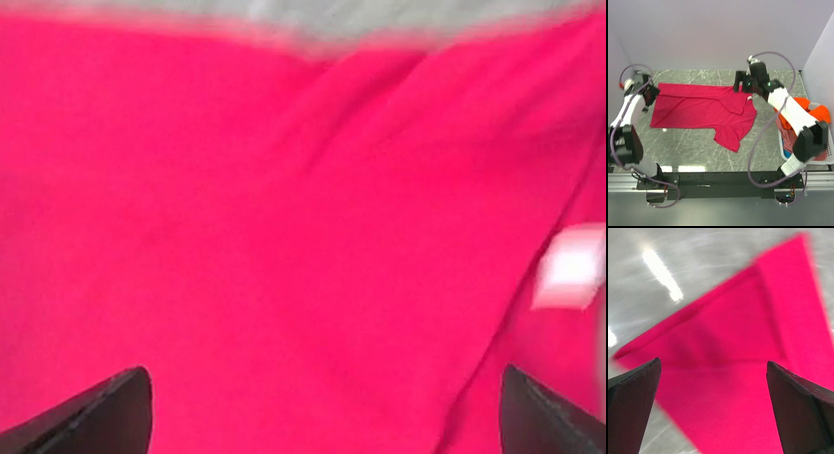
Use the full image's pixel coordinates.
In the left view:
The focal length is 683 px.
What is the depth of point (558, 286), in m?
0.326
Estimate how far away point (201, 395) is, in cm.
37.5
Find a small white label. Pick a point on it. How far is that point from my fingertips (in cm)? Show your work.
Where the fingertips would meet: at (321, 386), depth ≈ 14.9 cm
Small white label: at (575, 264), depth ≈ 32.3 cm
Forward = object depth - fingertip depth = 32.3 - 14.9 = 17.4 cm
Right of the fingertips ≈ 11.4 cm
Down from the fingertips ≈ -3.6 cm
Straight-line distance = √(forward² + right² + down²) = √(17.4² + 11.4² + (-3.6)²) = 21.1 cm
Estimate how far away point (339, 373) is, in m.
0.356
